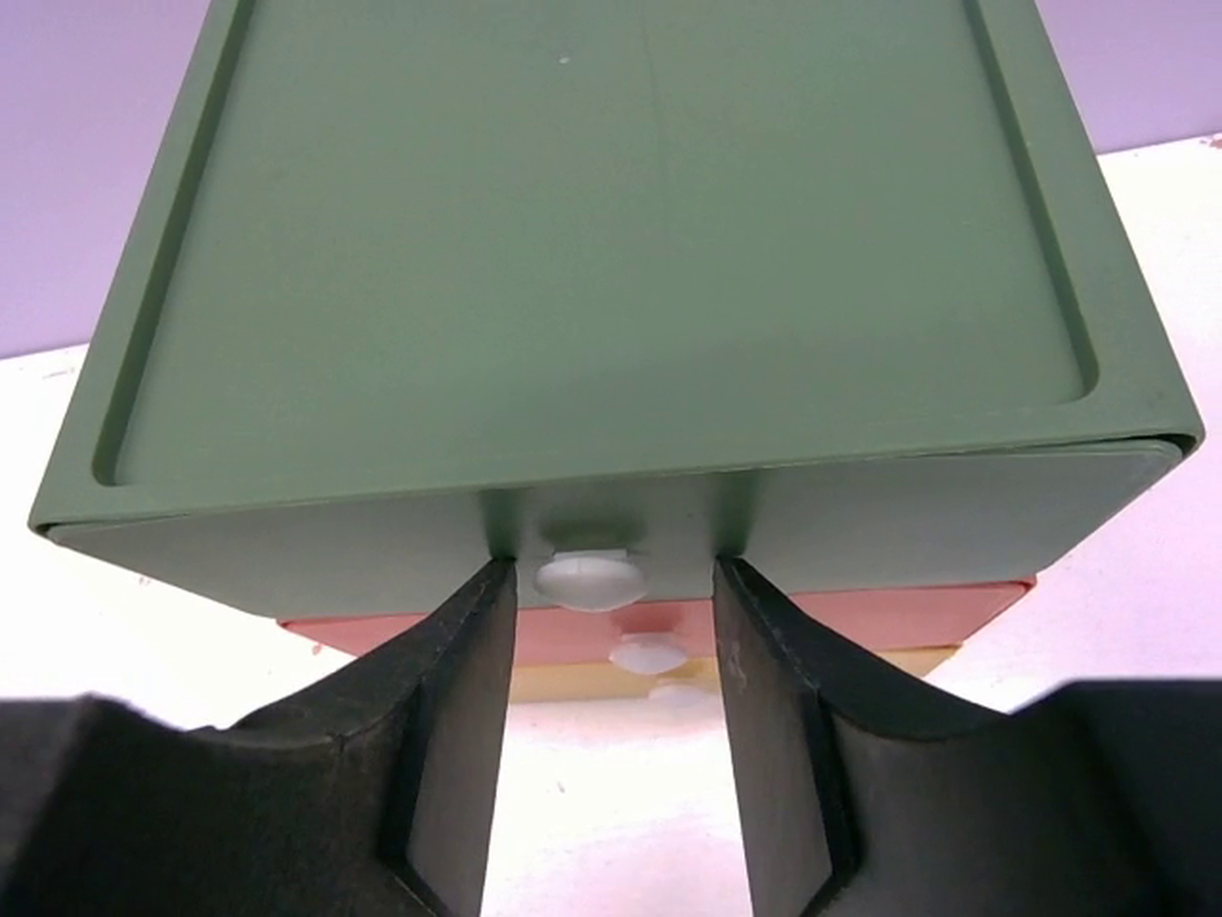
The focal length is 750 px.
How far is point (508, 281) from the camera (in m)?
0.132
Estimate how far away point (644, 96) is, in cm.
14.7
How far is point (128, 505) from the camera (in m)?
0.120
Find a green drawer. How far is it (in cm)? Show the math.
Pixel: (676, 281)
Endpoints: (105, 308), (1152, 308)
Size in the image = 1152 - 105 = 1047 px
Actual size ≈ 17.7 cm
Depth = focal length × actual size / size in the image = 750 × 17.7 / 1047 = 12.7 cm
